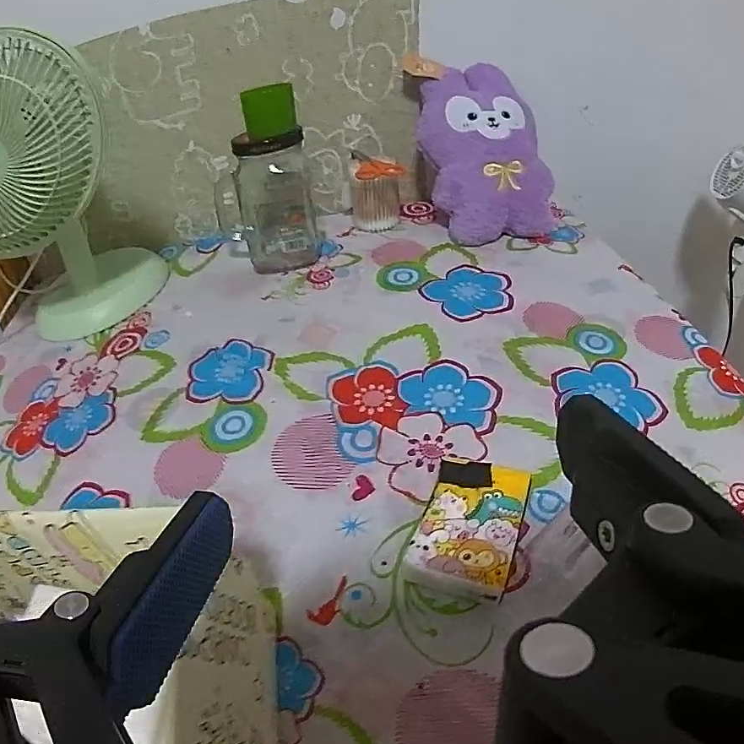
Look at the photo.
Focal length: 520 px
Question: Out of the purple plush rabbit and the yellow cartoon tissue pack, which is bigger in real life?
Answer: the purple plush rabbit

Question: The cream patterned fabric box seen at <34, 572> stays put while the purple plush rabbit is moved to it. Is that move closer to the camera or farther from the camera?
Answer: closer

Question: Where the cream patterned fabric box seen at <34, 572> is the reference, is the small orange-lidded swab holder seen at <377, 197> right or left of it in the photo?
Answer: right

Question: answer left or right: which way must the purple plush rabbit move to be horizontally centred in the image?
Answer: left

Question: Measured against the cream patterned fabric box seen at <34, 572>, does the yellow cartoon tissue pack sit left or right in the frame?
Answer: right

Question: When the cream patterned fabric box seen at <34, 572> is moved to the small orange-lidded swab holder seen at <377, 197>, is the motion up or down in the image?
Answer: up

